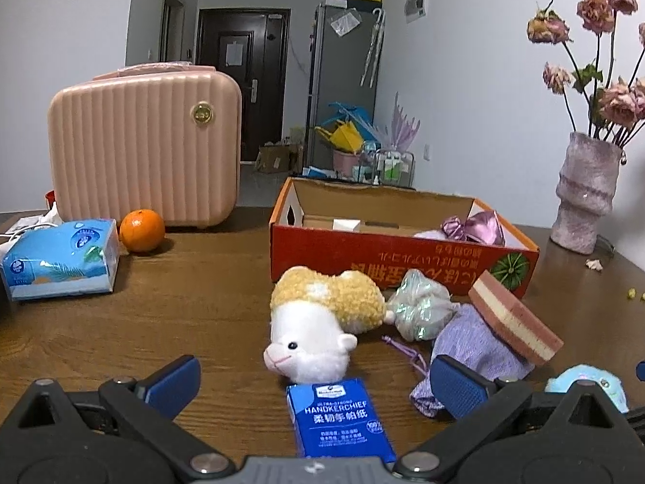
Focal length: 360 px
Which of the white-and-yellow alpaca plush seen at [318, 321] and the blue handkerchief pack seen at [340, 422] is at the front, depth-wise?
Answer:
That would be the blue handkerchief pack.
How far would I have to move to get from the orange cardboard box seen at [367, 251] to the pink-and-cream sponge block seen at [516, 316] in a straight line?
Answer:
I get 6.9 inches.
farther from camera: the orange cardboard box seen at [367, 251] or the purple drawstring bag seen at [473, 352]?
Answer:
I'd go with the orange cardboard box.
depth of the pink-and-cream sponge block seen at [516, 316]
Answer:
About 10.2 inches from the camera.
